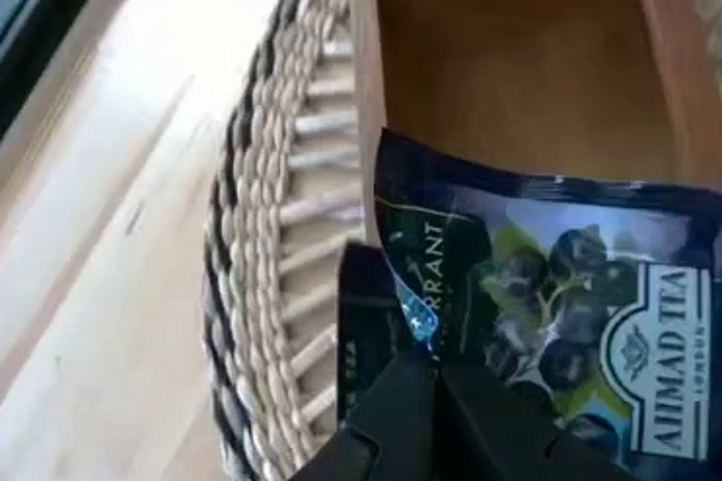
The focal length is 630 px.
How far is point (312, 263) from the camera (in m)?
0.212
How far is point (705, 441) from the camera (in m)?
0.099
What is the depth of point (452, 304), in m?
0.108
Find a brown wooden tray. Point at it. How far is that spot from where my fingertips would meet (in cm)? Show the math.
Where the fingertips would meet: pixel (444, 385), depth: about 11.0 cm
Brown wooden tray: pixel (534, 63), depth: about 18.3 cm
Ahead = object depth - fingertip depth = 18.3 - 11.0 = 7.3 cm
Right of the fingertips: about 3.3 cm
Down from the fingertips: about -8.0 cm
Straight-line distance = sqrt(ahead^2 + right^2 + down^2) = sqrt(7.3^2 + 3.3^2 + (-8.0)^2) = 11.3 cm
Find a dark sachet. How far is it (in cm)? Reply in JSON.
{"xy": [578, 279], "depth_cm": 10.7}
